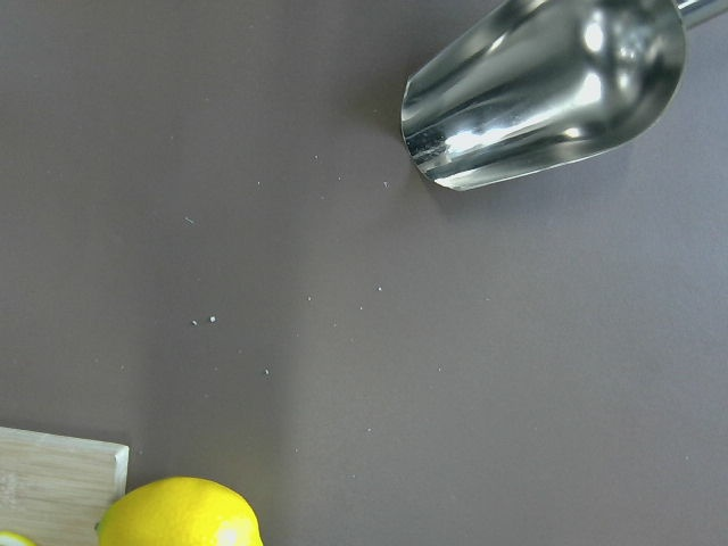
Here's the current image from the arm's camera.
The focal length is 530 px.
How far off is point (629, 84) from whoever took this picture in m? 0.287
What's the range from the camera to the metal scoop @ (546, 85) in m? 0.289
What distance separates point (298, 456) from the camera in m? 0.327
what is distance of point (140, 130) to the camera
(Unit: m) 0.314
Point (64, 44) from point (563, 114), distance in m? 0.292
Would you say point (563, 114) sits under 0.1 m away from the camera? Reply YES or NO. NO
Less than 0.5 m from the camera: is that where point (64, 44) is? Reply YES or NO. YES
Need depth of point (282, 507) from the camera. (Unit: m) 0.329
